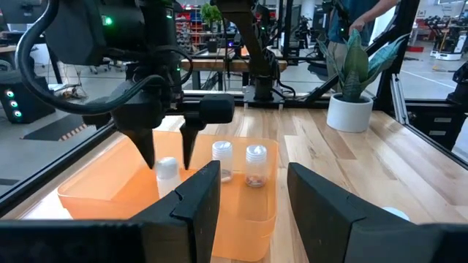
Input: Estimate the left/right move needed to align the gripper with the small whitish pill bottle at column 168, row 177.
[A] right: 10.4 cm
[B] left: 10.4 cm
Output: B
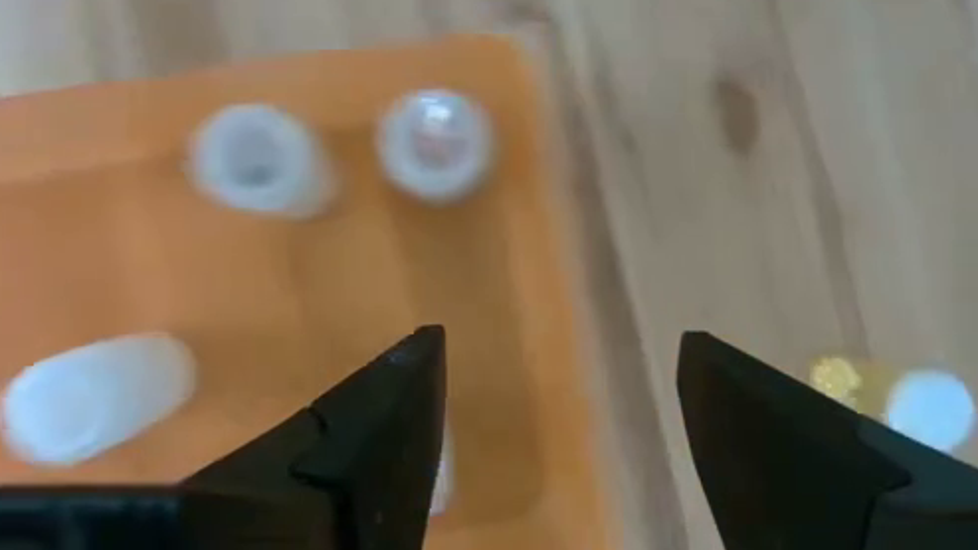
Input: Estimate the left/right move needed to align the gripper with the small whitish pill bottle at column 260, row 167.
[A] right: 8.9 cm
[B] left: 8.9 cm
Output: B
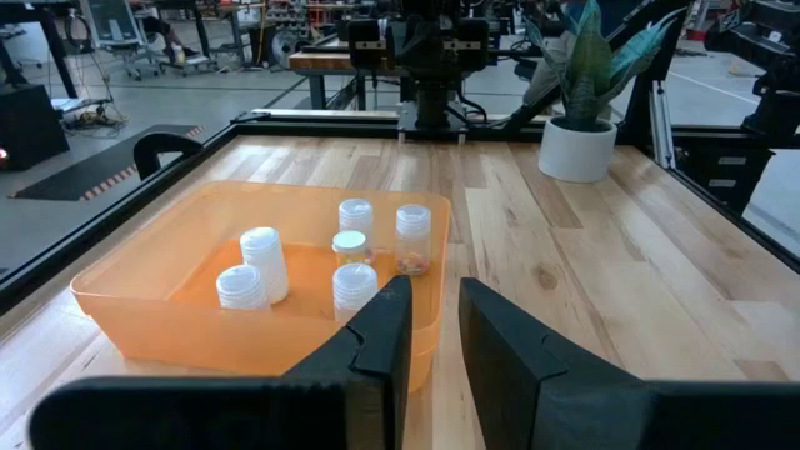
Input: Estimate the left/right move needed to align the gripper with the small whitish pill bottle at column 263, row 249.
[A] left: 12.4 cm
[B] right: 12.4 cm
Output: A
